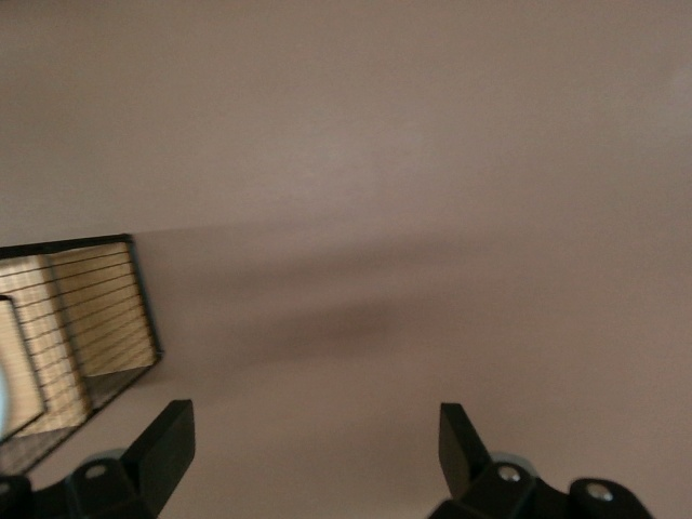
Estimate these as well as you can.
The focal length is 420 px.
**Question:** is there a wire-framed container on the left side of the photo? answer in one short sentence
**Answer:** yes, there's one at the left edge.

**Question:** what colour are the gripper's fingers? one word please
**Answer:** black

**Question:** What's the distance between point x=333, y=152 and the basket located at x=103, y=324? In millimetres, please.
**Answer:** Approx. 304 millimeters.

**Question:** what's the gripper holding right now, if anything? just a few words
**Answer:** nothing, it's empty

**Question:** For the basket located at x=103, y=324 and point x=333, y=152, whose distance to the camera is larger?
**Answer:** Point x=333, y=152.

